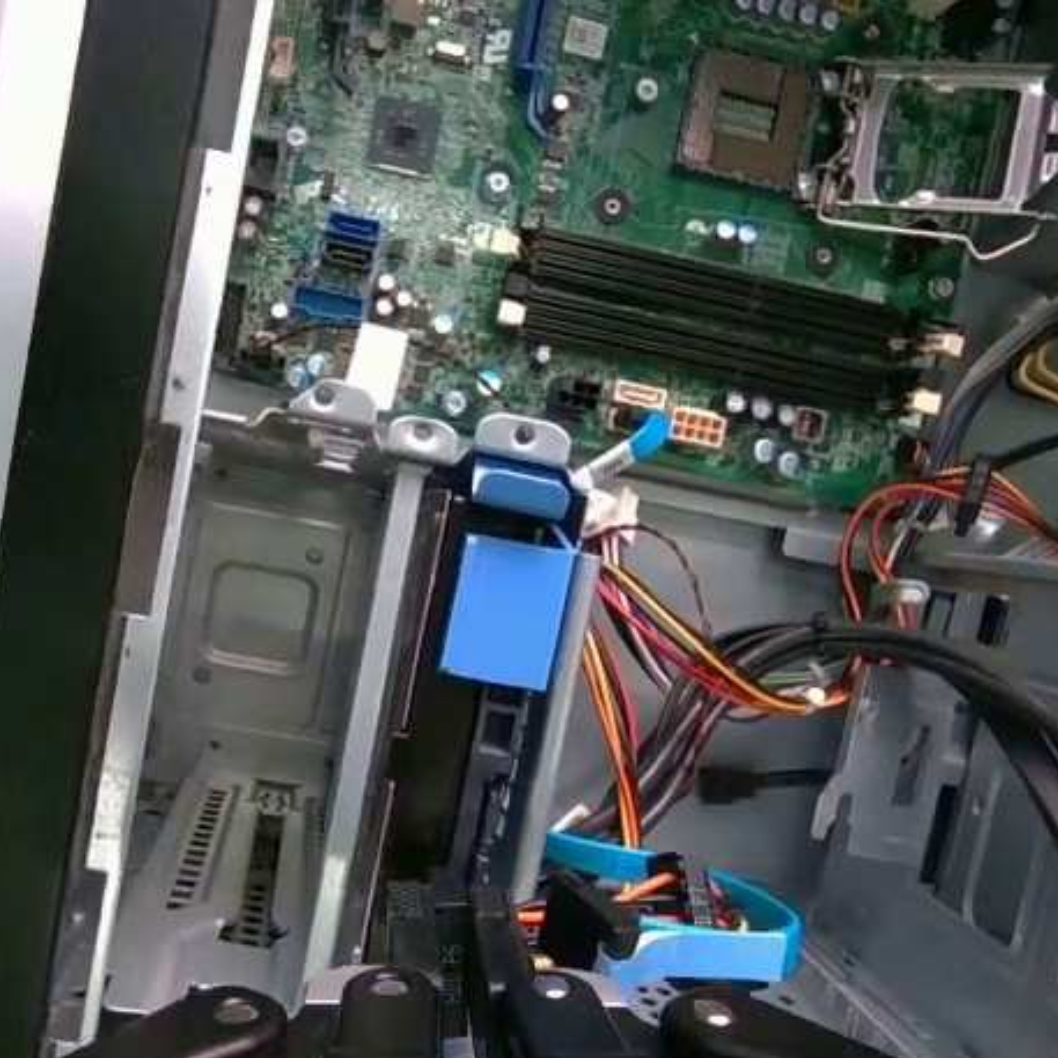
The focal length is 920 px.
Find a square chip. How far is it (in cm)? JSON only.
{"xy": [751, 105], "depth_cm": 30.0}
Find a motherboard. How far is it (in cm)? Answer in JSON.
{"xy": [524, 207], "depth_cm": 29.5}
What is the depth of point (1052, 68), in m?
0.29
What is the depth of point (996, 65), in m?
0.29
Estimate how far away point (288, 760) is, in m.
0.32
